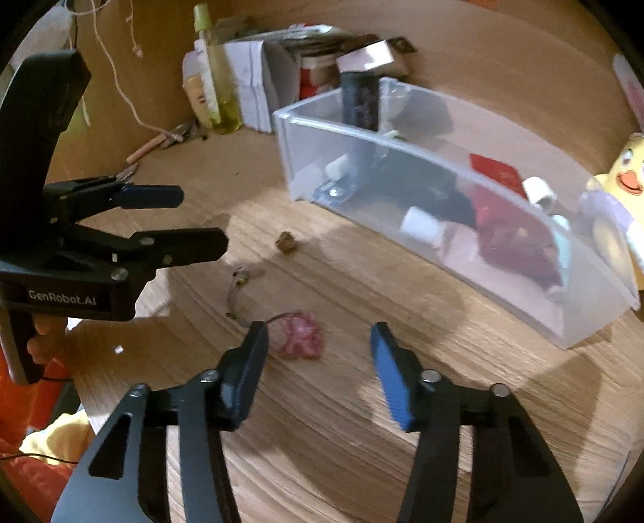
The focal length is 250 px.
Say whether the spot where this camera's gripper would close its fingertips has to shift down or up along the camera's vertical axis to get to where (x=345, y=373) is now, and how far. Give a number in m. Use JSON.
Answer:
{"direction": "down", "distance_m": 0.018}

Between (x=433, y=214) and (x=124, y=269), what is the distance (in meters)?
0.149

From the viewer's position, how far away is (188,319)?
5.59 inches

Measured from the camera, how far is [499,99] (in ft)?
0.657

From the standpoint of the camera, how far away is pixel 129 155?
0.307 metres

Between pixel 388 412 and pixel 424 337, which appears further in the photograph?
pixel 424 337

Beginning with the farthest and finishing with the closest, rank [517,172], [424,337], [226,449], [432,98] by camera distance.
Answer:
[432,98] → [517,172] → [424,337] → [226,449]

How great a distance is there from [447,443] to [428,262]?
0.128 metres

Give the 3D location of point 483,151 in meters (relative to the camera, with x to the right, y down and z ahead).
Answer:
(0.170, -0.119, 0.192)

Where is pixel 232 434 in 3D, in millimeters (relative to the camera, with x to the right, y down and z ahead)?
(-43, 85, 101)

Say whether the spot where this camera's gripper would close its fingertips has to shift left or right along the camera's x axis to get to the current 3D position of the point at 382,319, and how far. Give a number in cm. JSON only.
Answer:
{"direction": "right", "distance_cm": 3.6}

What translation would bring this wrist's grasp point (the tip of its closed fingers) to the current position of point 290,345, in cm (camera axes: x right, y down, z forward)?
(-1.6, 0.6, 0.0)

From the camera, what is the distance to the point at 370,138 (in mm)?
114

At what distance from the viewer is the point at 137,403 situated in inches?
2.14

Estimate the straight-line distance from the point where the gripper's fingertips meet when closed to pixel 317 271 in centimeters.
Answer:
4.5

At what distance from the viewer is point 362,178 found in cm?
14.1

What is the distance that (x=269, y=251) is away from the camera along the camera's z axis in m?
0.171

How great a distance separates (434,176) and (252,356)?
11.5 cm

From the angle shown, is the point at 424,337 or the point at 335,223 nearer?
the point at 424,337

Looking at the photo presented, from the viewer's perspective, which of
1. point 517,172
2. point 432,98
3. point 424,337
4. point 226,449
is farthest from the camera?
point 432,98

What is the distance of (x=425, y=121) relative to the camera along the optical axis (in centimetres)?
21.4

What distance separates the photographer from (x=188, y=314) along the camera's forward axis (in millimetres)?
144

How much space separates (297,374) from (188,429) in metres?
0.076

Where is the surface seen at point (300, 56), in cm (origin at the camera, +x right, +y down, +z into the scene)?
(-2.1, -26.4, 22.7)

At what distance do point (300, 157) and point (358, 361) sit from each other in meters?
0.136

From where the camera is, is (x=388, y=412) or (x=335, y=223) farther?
(x=335, y=223)

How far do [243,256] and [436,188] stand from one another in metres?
0.131
